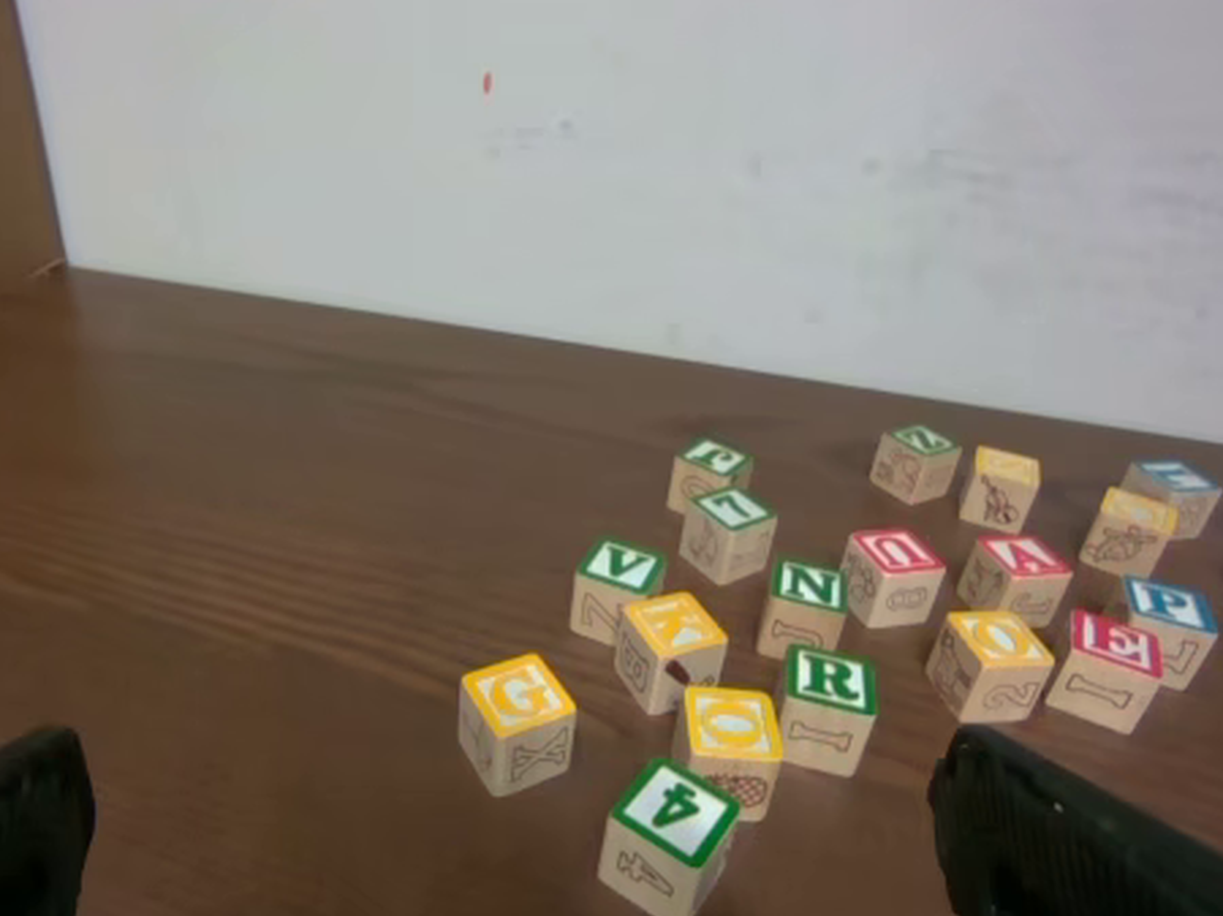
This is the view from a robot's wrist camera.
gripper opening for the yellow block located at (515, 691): 3 centimetres
